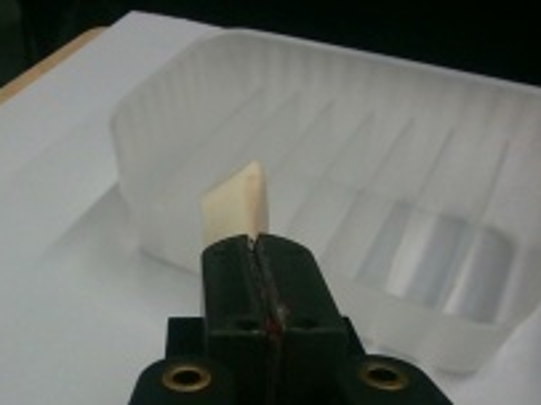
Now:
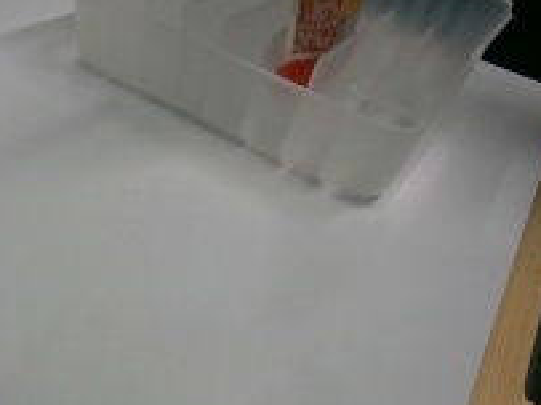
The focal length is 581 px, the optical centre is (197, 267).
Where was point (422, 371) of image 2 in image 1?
out of view
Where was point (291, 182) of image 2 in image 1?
hidden
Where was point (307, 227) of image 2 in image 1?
out of view
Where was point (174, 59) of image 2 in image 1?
hidden
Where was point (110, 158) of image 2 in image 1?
hidden
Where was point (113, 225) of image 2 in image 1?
out of view
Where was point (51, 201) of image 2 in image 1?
out of view
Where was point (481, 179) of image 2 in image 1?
out of view
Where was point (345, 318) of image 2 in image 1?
out of view
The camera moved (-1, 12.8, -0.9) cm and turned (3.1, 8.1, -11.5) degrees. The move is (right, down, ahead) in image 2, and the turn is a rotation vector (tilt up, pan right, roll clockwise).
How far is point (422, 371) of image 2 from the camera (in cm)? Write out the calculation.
Same point in image 1: out of view, so can't triangulate
Depth ≈ 23.7 cm
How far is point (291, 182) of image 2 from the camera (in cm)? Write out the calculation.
Same point in image 1: hidden, so can't triangulate
Depth ≈ 31.9 cm
